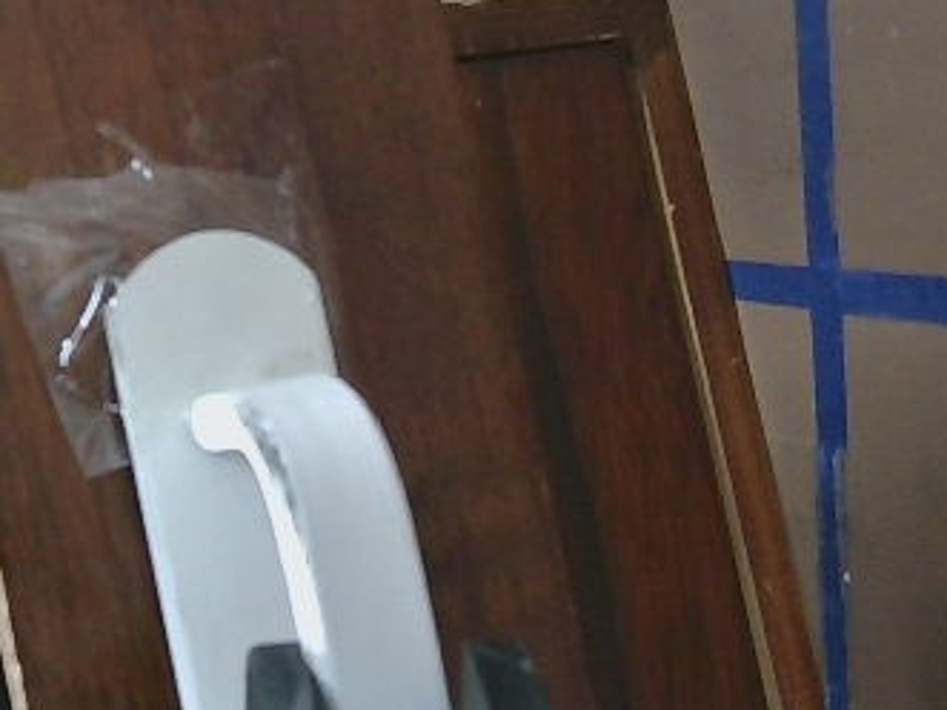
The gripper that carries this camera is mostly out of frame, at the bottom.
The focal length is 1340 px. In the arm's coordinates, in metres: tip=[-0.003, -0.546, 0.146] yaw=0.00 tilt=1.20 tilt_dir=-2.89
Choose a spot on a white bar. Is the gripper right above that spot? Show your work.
White bar: at (316, 525)
Where the gripper would land: right of the picture
Offset right in the picture ≈ -0.002 m
Offset up in the picture ≈ 0.025 m
Picture right, in the arm's axes = (cos(yaw), sin(yaw)) = (cos(0.00), sin(0.00)) = (1.000, 0.000)
Picture up, in the arm's axes = (-sin(yaw), cos(yaw)) = (0.000, 1.000)
Move = offset right × picture right + offset up × picture up = -0.002 × (1.000, 0.000) + 0.025 × (0.000, 1.000) = (-0.002, 0.025) m
New position = tip + move = (-0.003, -0.546) + (-0.002, 0.025) = (-0.005, -0.521) m
Length of the move = √((-0.002)² + 0.025²) = 0.025 m
Lined up (within 0.02 m)? 0.025 ≥ 0.02, so no
